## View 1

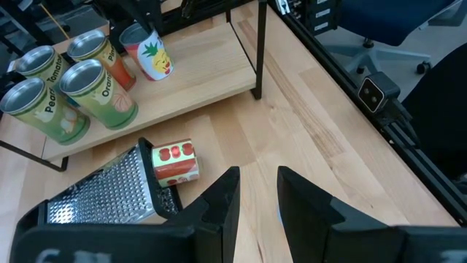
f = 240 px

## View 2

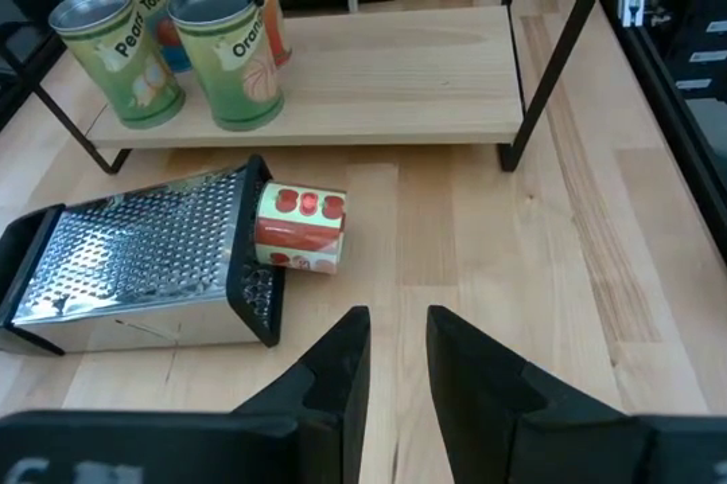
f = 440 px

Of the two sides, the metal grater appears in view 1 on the left.
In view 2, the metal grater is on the left.
